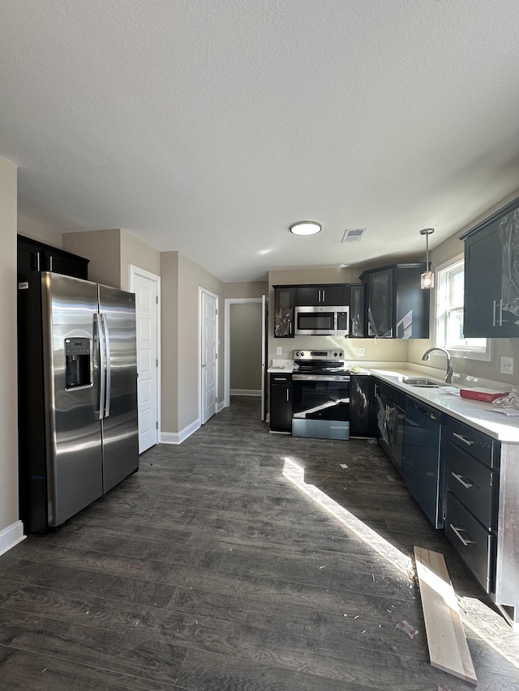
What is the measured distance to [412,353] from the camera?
3990mm

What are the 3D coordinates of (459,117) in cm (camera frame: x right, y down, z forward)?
(100, -114, 135)

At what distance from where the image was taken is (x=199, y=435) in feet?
12.7

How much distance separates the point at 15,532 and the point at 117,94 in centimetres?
265

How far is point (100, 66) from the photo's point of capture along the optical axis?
1121mm

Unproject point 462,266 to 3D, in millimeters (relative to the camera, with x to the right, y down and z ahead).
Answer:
(2131, -825, 2832)

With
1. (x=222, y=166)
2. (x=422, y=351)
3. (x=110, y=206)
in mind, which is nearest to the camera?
(x=222, y=166)

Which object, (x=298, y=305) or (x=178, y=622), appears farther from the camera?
(x=298, y=305)

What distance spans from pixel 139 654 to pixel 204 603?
1.08 ft

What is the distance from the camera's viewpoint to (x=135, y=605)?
1.39 meters

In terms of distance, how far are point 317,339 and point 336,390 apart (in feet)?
3.18

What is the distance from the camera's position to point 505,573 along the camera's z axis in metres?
1.32

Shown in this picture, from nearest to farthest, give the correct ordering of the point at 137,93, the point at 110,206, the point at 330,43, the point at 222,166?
1. the point at 330,43
2. the point at 137,93
3. the point at 222,166
4. the point at 110,206

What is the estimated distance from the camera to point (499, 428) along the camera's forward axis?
139 centimetres

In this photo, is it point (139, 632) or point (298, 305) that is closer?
point (139, 632)

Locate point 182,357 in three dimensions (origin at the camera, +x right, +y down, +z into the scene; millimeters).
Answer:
(-1032, 162, 3596)

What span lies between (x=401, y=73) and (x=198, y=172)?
1.21 m

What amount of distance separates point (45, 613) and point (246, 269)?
162 inches

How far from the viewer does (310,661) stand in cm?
115

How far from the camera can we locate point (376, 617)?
1.33 metres

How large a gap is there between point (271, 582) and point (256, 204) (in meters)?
2.61

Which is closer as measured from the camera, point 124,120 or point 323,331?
point 124,120

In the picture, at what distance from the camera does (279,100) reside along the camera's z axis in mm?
1268
